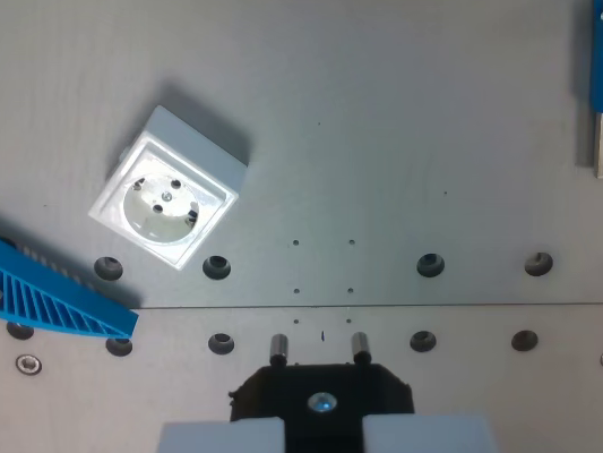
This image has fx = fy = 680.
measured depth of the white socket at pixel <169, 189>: 38.9 centimeters.
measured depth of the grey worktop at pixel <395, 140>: 41.2 centimeters.
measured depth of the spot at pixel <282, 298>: 45.8 centimeters.
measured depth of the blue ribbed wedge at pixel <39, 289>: 41.7 centimeters.
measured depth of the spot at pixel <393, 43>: 38.8 centimeters.
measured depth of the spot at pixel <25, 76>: 39.6 centimeters.
